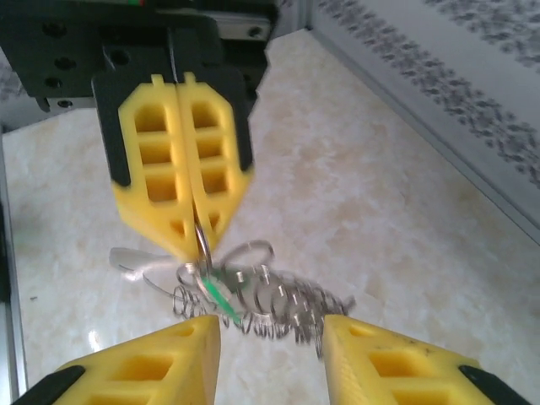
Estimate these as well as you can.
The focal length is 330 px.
**Where along the depth axis is the surface at <438, 57>, counting from the camera? Reply in plain English.**
Estimated at 55.6 cm.

**For the log: distance between the surface at <219, 13> and the surface at <6, 310>? Reply in plain English.**
My estimate is 53.9 cm.

**What depth would a depth sensor at the camera report for the surface at <148, 241>? Reply in plain English.**
51.5 cm from the camera.

**Estimate depth: the surface at <149, 70>. Reply in plain English.**
Its depth is about 11.3 cm.

**Along the viewing direction, how far away is the surface at <488, 197>? Reply in plain English.**
53.2 cm or so.

